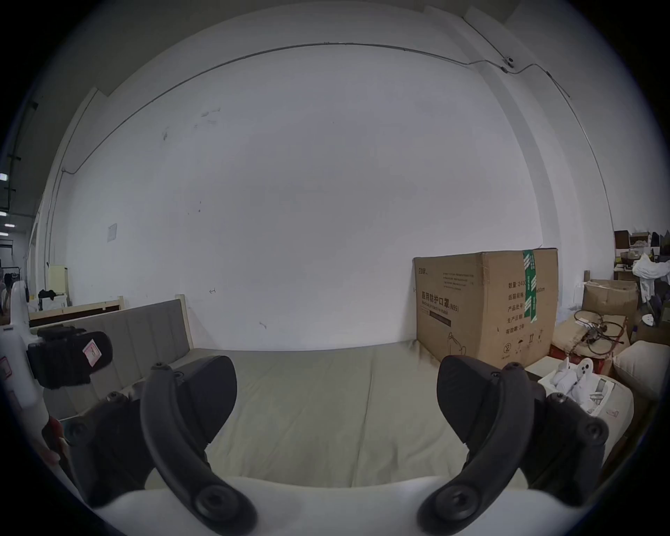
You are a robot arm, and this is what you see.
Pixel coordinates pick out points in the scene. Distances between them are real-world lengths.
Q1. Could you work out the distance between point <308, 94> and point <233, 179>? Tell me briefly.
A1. ~87.0 cm

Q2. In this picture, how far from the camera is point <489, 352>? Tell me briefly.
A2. Somewhere near 51.5 cm.

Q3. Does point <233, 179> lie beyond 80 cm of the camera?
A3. Yes

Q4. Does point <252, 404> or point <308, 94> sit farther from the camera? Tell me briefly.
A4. Point <308, 94> sits farther back.

